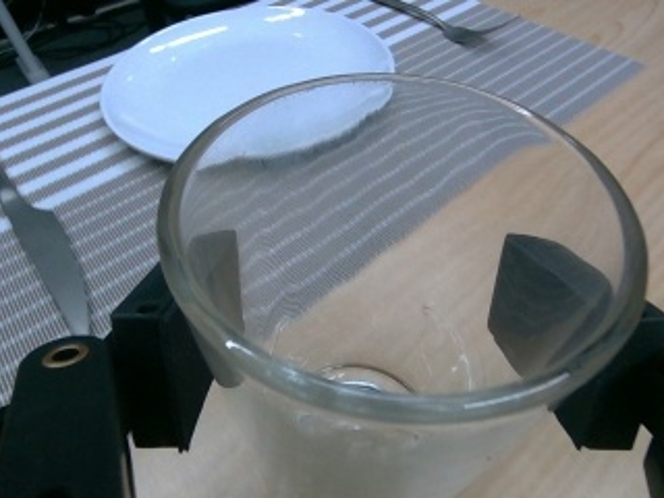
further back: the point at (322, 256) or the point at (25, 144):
the point at (25, 144)
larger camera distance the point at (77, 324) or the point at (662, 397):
the point at (77, 324)
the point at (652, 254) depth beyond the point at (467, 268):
9.8 cm
